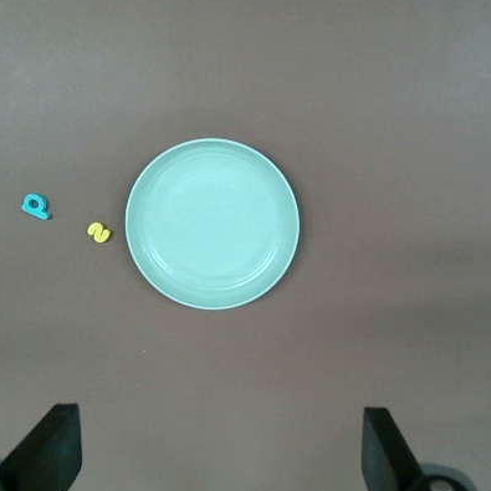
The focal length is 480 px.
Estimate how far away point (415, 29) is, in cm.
52.8
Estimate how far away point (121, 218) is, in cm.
57.3
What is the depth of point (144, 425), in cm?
63.1
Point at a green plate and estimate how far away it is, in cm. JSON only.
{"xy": [213, 224], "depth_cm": 56.7}
